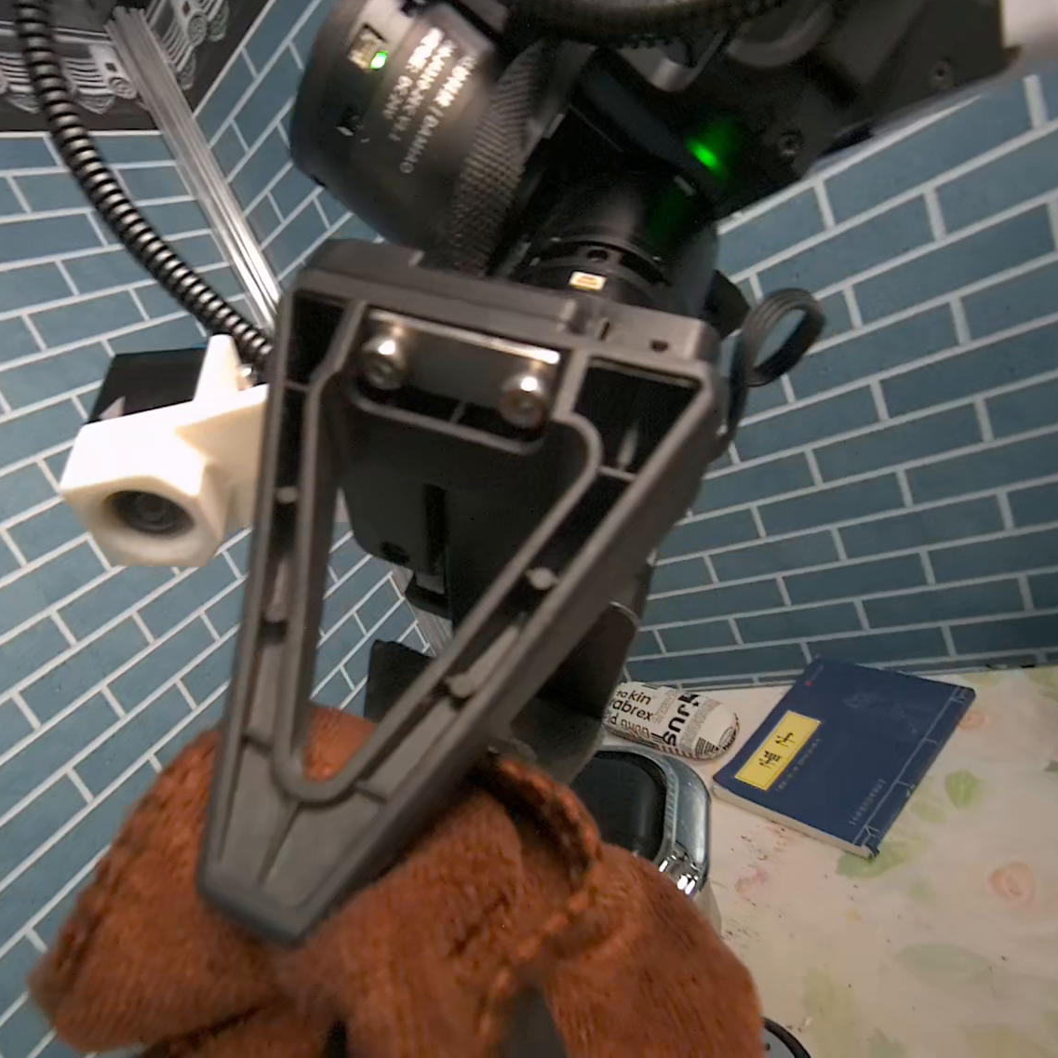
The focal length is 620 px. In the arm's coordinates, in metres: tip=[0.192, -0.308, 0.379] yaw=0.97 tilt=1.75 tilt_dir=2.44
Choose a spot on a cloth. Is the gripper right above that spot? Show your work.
Cloth: pixel (435, 906)
Where the gripper would land: (439, 893)
Gap right in the picture ≈ 0.005 m
Gap up in the picture ≈ -0.015 m
Picture right, in the arm's axes = (cos(yaw), sin(yaw)) = (cos(0.97), sin(0.97)) = (0.565, 0.825)
Picture up, in the arm's axes = (-sin(yaw), cos(yaw)) = (-0.825, 0.565)
Move = gap right · picture right + gap up · picture up = 0.005 · (0.565, 0.825) + (-0.015) · (-0.825, 0.565) = (0.015, -0.004) m
Goal = tip + move = (0.192, -0.308) + (0.015, -0.004) = (0.207, -0.312) m
Length of the move = √(0.015² + (-0.004)²) = 0.016 m
Lined up (within 0.02 m)? 0.016 < 0.02, so yes
